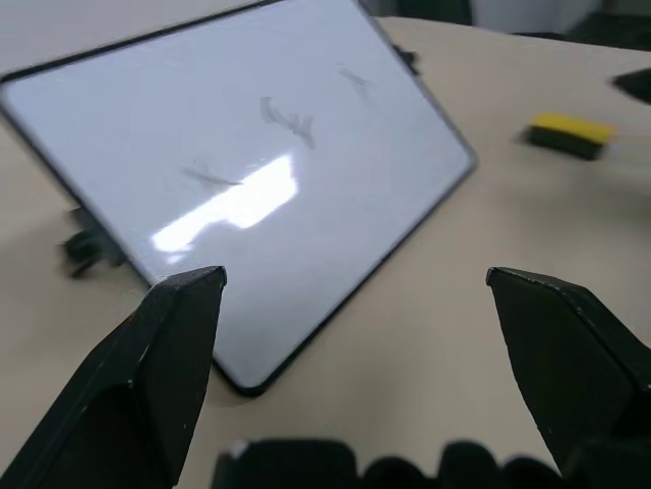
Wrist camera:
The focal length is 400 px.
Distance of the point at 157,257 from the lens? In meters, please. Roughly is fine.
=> 0.20 m
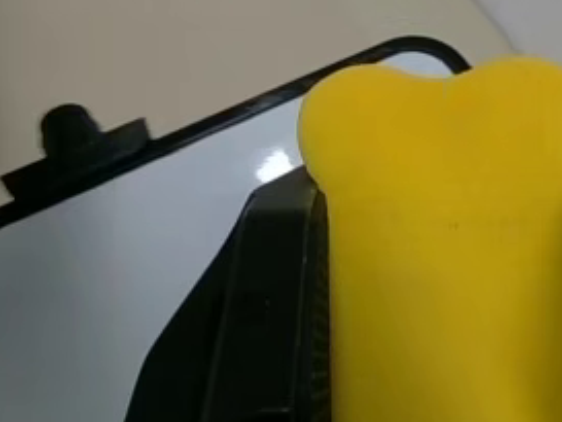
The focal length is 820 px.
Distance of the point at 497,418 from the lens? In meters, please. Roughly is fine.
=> 0.08 m
